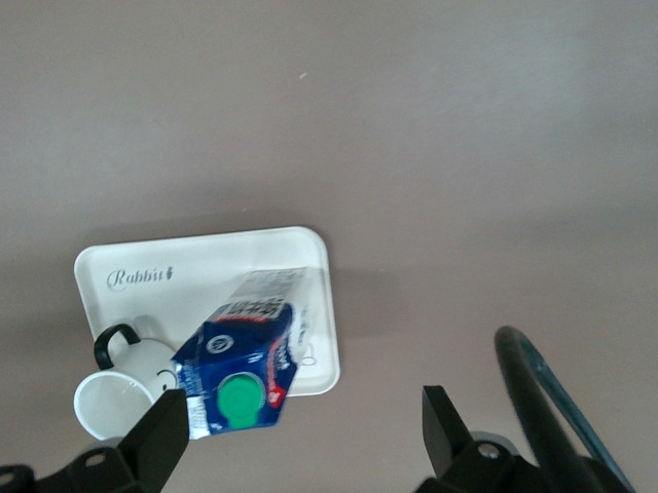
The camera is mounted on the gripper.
Q: How far does point (x=145, y=271) sit from point (x=238, y=142)? In cm, please. No need to be exact. Tell me briefly.
A: About 20 cm, straight-line.
Q: How far from the camera would you say point (x=441, y=239) is? In cm, please. No need to be exact. Tell me briefly.
A: 46 cm from the camera.
Q: How far away from the viewer does point (x=177, y=325) sit? In cm, please. No need to be exact. Tell me briefly.
A: Around 50 cm.
Q: How far does the camera sit from point (x=238, y=142)? In cm, please. No need to be exact. Tell me briefly.
A: 44 cm.
Q: Now find how far point (x=177, y=325) is from point (x=421, y=366). In cm, please. No need to be exact. Tell me briefly.
A: Around 31 cm.
